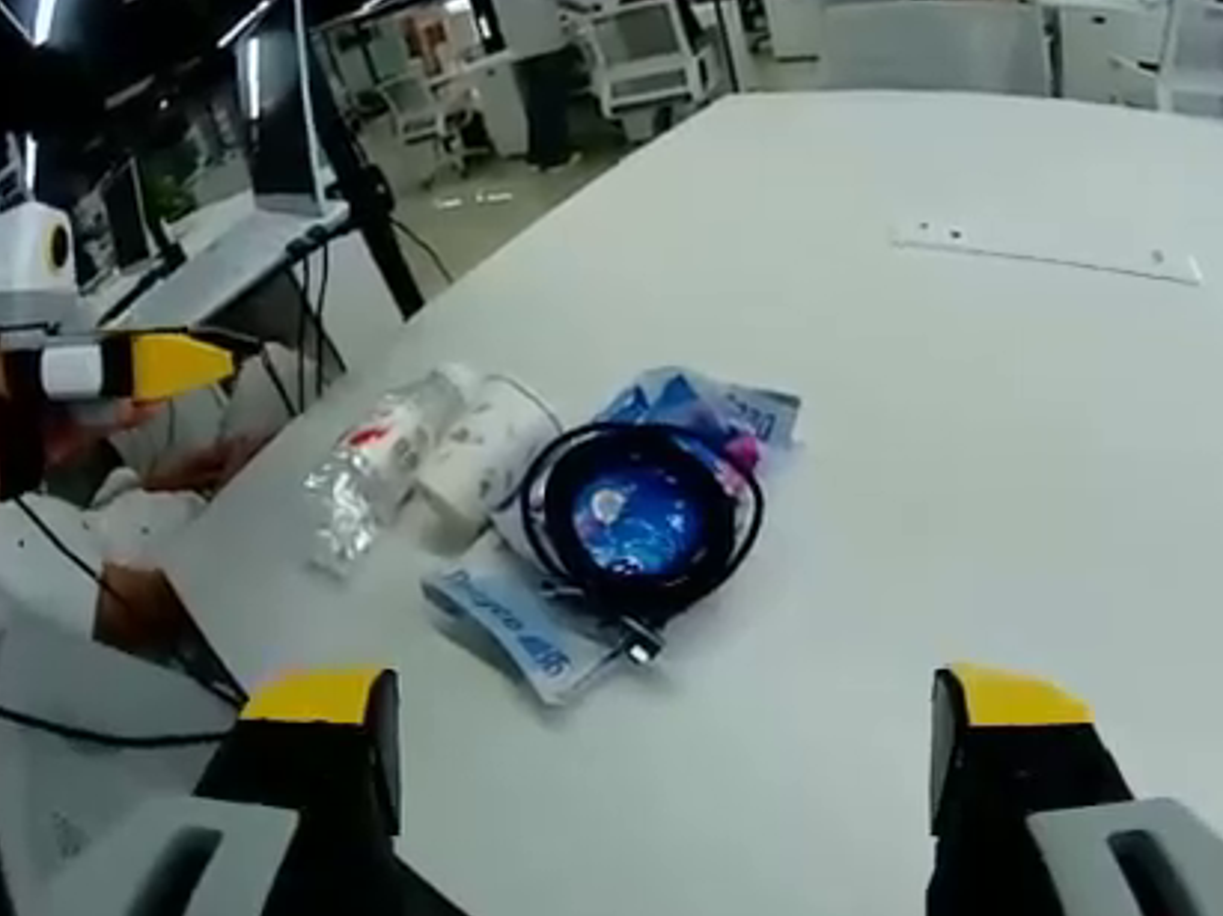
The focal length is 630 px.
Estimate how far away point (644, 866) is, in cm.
19.7
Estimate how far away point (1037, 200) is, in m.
0.54
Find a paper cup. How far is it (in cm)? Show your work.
Location: (483, 456)
Endpoints: (438, 510), (531, 394)
Size in pixels = √((531 - 438)² + (510 - 394)²) = 149 px
Real size ≈ 8.6 cm
Depth = focal length × real size / size in pixels = 630 × 8.6 / 149 = 36.4 cm
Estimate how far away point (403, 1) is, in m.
4.34
